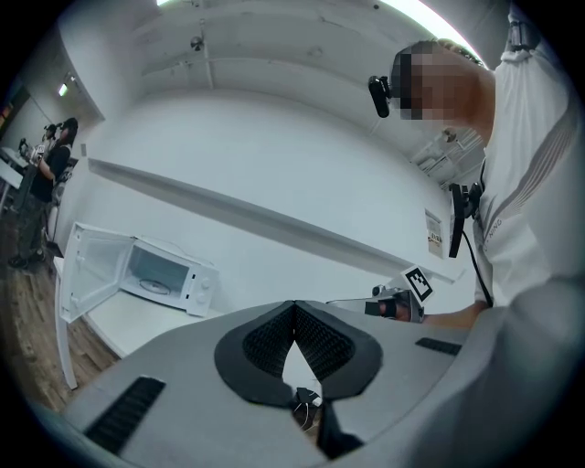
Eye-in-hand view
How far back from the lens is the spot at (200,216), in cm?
95.3

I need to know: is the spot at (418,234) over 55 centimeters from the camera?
yes

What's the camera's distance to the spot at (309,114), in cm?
130.3

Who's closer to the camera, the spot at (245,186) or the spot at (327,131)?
spot at (245,186)

